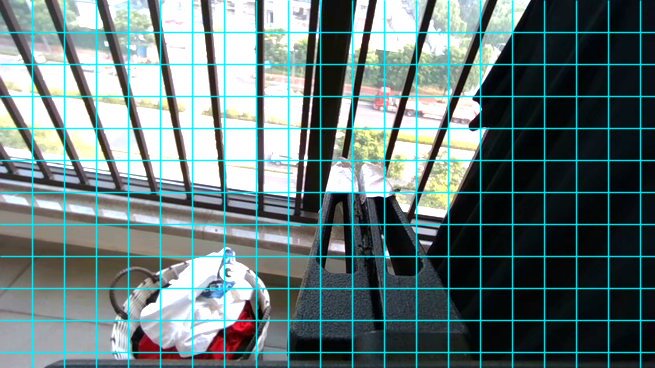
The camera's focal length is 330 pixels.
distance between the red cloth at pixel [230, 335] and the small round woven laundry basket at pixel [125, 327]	11.2 inches
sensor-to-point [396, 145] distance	41.0 inches
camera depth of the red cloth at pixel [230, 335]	32.0 inches
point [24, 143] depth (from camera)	46.0 inches
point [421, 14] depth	30.4 inches
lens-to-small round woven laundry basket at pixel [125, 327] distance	33.4 inches
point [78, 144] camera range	44.8 inches
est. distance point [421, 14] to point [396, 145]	15.2 inches
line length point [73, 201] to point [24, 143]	10.5 inches
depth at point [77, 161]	45.9 inches
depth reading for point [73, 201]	46.1 inches
